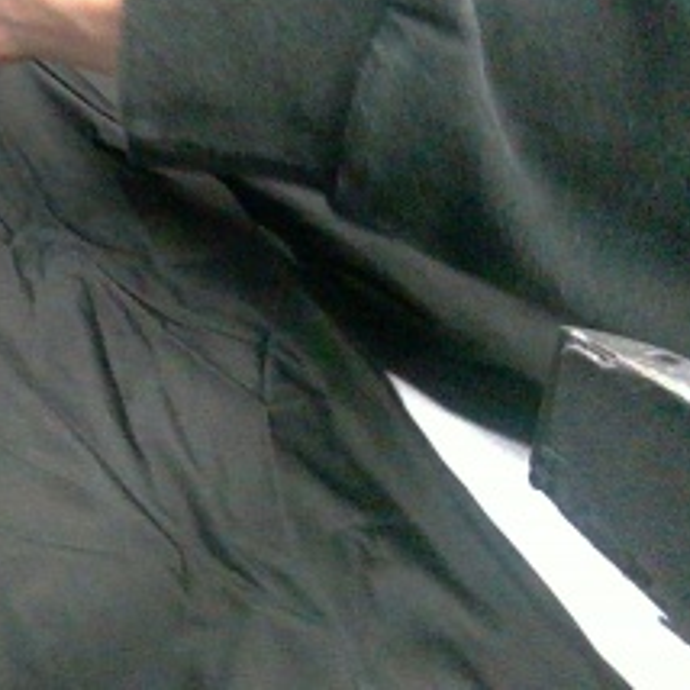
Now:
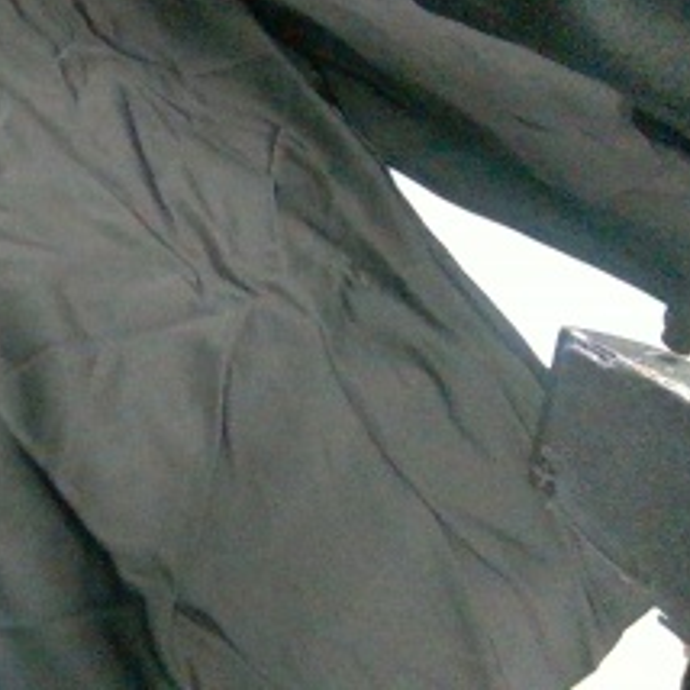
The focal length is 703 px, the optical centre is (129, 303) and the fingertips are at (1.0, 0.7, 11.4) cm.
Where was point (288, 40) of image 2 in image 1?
[273, 226]
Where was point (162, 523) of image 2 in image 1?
out of view
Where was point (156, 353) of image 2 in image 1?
out of view
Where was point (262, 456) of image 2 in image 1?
out of view
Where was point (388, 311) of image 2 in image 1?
[417, 593]
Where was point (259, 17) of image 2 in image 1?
[240, 198]
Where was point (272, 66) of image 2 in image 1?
[258, 258]
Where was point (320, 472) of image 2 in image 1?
out of view
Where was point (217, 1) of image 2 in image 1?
[193, 178]
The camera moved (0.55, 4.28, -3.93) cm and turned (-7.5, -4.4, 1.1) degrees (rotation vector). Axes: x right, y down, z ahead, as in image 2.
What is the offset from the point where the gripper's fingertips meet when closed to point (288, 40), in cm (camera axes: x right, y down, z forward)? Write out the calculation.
Same point in image 1: (273, 226)
Lens distortion: small
Corrected for the turn = (273, 226) rotated by (7.5, 4.4, -1.1) degrees = (332, 125)
Disparity in y = 125 − 40 = 85 px
Pixels from centre = 125 − 303 = -178 px
Depth = (focal length × move down − pixels from centre × move ahead) / disparity = (703 × 4.28 − (-178) × (-3.93)) / 85 = (3008.84 − 699.54) / 85 = 2309.3 / 85 = 27.2 cm
Right of the camera = (x − centre x) × depth / focal length = (288 − 129) × 27.2 / 703 = 6.2 cm
Down from the camera = (y − centre y) × depth / focal length = (40 − 303) × 27.2 / 703 = -10.2 cm
From the fingertips = (right, down, depth) − fingertips = (6.2, -10.2, 27.2) − (1.0, 0.7, 11.4) = (5.2, -10.9, 15.8) cm
If I closed now, would that point be between the fingertips? no
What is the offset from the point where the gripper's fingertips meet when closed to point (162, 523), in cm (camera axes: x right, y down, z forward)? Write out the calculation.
Same point in image 1: out of view, so can't triangulate
Estimated depth ≈ 15.2 cm
Right of the camera = (x − centre x) × depth / focal length = (162 − 129) × 15.2 / 703 = 0.7 cm
Down from the camera = (y − centre y) × depth / focal length = (523 − 303) × 15.2 / 703 = 4.8 cm
From the fingertips = (right, down, depth) − fingertips = (0.7, 4.8, 15.2) − (1.0, 0.7, 11.4) = (-0.3, 4.1, 3.8) cm
If I closed now, would that point be between the fingertips? no
